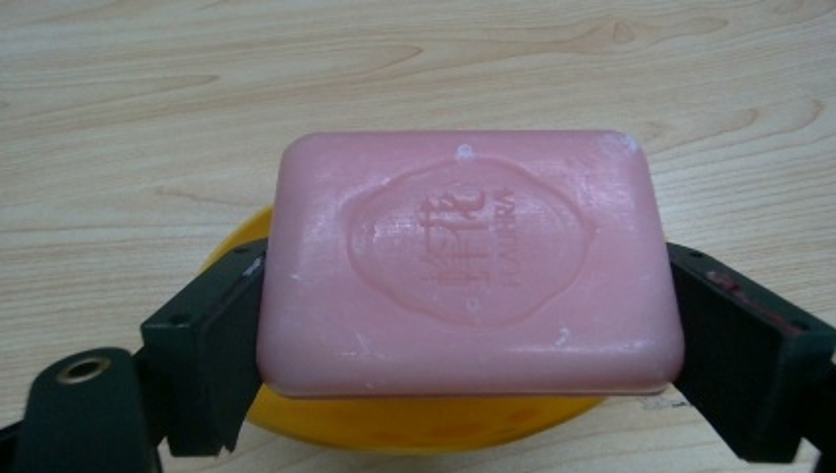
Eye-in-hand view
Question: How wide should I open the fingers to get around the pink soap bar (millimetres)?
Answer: 49 millimeters.

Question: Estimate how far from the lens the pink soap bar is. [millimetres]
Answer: 76 millimeters.

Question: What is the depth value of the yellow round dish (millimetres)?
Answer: 101 millimeters.

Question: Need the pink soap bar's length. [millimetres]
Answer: 74 millimeters.

